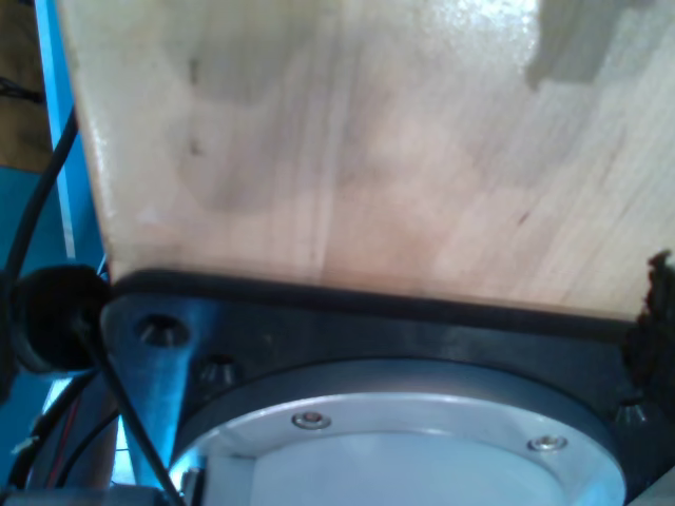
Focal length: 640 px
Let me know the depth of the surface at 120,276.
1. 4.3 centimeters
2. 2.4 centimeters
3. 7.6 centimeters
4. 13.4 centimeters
4
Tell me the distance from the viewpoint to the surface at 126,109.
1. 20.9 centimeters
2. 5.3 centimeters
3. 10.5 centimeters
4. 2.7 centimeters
3
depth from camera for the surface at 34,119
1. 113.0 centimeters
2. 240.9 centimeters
1
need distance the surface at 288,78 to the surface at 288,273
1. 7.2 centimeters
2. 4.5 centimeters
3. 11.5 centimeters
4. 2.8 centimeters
2
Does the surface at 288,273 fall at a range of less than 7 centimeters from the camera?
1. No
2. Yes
1
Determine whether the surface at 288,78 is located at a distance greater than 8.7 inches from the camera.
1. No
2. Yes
1
